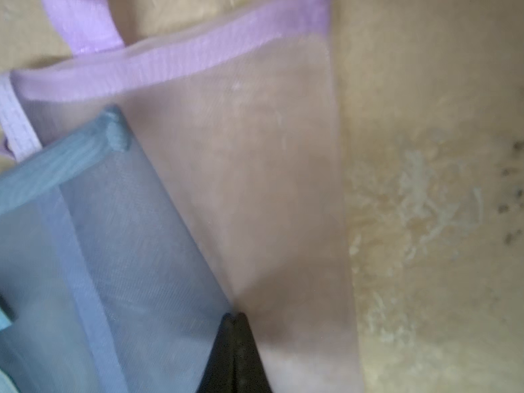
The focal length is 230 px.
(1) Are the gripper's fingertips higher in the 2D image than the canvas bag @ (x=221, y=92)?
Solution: No.
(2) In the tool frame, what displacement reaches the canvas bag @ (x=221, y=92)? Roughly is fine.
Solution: 5 millimeters to the left, 84 millimeters up, 27 millimeters forward.
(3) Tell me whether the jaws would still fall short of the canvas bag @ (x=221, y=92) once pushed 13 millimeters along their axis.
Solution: Yes.
